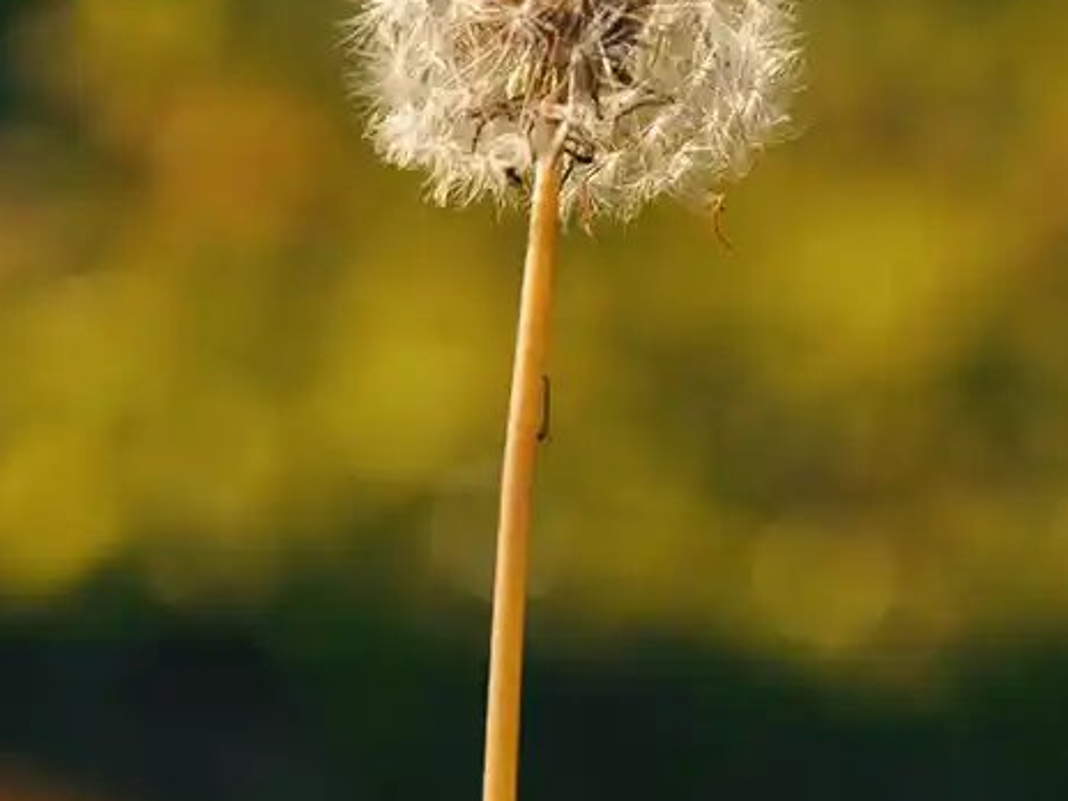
Q: Give the depth of the dandelion seed at (574,12) relative to the camera. Roughly is fine.
A: ~30 cm
Q: distance camera the spot at pixel (689,109)
Roughly is fine.
A: ~30 cm
Q: Depth to the spot at pixel (687,77), please. Roughly is fine.
A: ~30 cm
Q: Please give distance of the spot at pixel (574,132) from the spot at pixel (687,77). Roughly is fine.
A: ~2 cm
